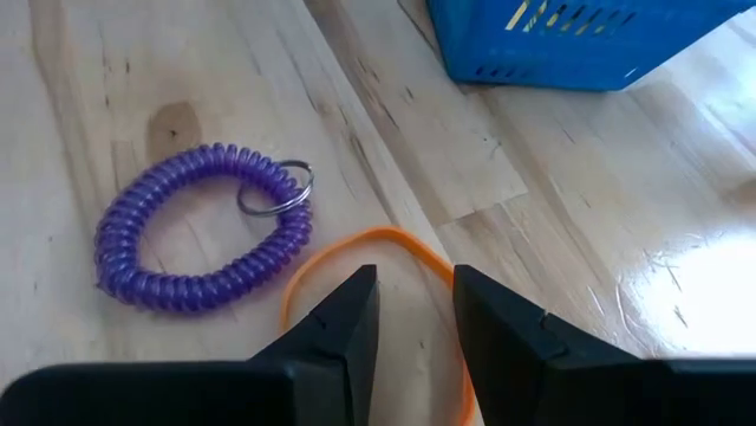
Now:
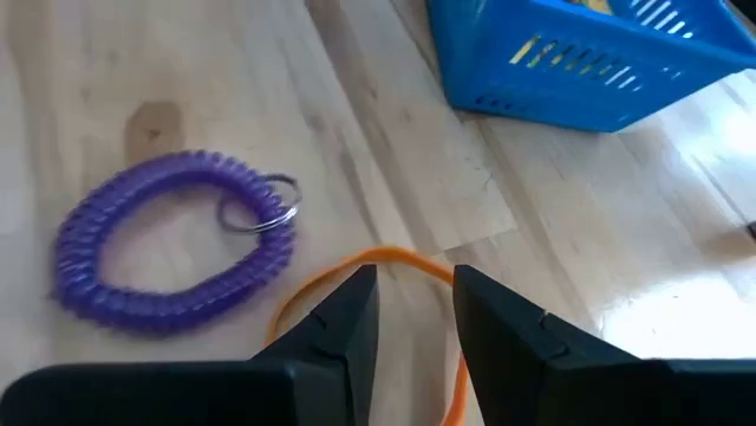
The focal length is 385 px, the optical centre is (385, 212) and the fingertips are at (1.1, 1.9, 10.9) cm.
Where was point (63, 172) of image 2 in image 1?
[96, 175]
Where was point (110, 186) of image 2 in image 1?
[138, 184]
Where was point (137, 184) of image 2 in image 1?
[162, 179]
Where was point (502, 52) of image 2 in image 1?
[497, 19]
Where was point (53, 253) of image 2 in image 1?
[96, 247]
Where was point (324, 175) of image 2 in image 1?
[334, 157]
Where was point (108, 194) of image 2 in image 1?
[137, 191]
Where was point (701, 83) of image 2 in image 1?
[706, 28]
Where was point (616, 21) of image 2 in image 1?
out of view
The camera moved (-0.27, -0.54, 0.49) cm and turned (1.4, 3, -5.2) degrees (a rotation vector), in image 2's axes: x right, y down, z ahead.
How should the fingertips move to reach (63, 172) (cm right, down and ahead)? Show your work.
Same point in image 1: (96, 175)
Lens distortion: small
Without the rotation = (96, 175) rotated by (-1.4, -3, 5.2) degrees = (69, 155)
Shift in y = 155 - 172 = -17 px
Pixels from centre = 155 - 212 = -57 px
Depth = (focal length * move down - pixels from centre * move ahead) / shift = (385 * (-0.54) - (-57) * 0.49) / (-17) = (-207.9 - (-27.93)) / (-17) = -179.97 / (-17) = 10.6 cm
Right of the camera = (x - centre x) * depth / focal length = (63 - 385) * 10.6 / 385 = -8.9 cm
Down from the camera = (y - centre y) * depth / focal length = (172 - 212) * 10.6 / 385 = -1.1 cm
Offset = (right, down, depth) - fingertips = (-8.9, -1.1, 10.6) - (1.1, 1.9, 10.9) = (-10.0, -3.0, -0.3) cm
Between the fingers? no
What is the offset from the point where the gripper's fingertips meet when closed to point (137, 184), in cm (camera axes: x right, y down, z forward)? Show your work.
Same point in image 1: (162, 179)
Lens distortion: small
Without the rotation = (162, 179) rotated by (-1.4, -3, 5.2) degrees = (138, 166)
Shift in y = 166 - 184 = -18 px
Pixels from centre = 166 - 212 = -46 px
Depth = (focal length * move down - pixels from centre * move ahead) / shift = (385 * (-0.54) - (-46) * 0.49) / (-18) = (-207.9 - (-22.54)) / (-18) = -185.36 / (-18) = 10.3 cm
Right of the camera = (x - centre x) * depth / focal length = (137 - 385) * 10.3 / 385 = -6.6 cm
Down from the camera = (y - centre y) * depth / focal length = (184 - 212) * 10.3 / 385 = -0.7 cm
Offset = (right, down, depth) - fingertips = (-6.6, -0.7, 10.3) - (1.1, 1.9, 10.9) = (-7.7, -2.6, -0.6) cm
Between the fingers? no
